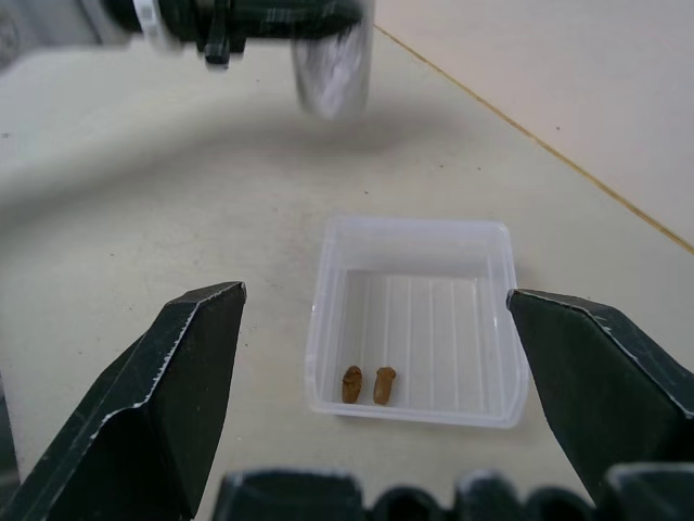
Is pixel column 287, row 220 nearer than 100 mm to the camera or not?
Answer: No
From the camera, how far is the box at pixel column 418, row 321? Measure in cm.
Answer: 25.0 cm
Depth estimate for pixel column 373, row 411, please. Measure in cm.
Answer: 21.7 cm
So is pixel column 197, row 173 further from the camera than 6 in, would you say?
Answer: Yes
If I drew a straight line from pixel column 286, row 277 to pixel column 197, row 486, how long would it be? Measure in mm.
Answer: 205 mm
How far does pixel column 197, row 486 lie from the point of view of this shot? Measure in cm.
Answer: 7.0 cm
